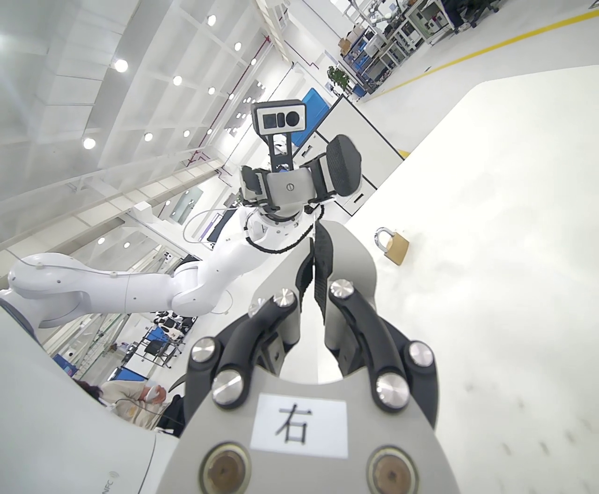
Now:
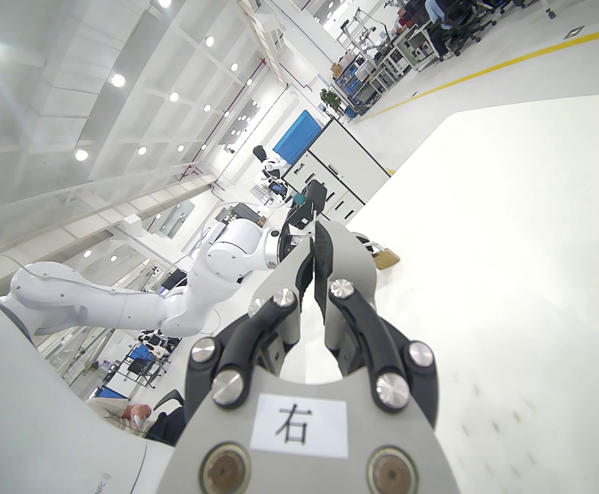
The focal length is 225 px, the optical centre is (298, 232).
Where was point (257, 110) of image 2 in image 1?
[262, 91]
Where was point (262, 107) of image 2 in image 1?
[267, 88]
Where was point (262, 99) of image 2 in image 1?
[267, 80]
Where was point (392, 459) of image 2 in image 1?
on the gripper
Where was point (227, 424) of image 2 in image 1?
on the gripper
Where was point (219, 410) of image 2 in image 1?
on the gripper
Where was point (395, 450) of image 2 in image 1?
on the gripper
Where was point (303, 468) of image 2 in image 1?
on the gripper
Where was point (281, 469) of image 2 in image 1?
on the gripper
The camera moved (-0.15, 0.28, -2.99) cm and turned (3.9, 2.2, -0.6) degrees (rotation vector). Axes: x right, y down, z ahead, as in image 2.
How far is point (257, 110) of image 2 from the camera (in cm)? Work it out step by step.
Match in image 1: (262, 91)
Lens distortion: small
Without the rotation = (262, 91) rotated by (-3.9, -2.2, 0.6) degrees = (256, 110)
Disparity in x = 256 - 257 = -1 px, too small to triangulate
Depth ≈ 653.7 cm
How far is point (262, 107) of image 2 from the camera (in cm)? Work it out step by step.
Match in image 1: (267, 88)
Lens distortion: small
Without the rotation = (267, 88) rotated by (-3.9, -2.2, 0.6) degrees = (261, 108)
Disparity in x = 261 - 262 = -1 px, too small to triangulate
Depth ≈ 654.7 cm
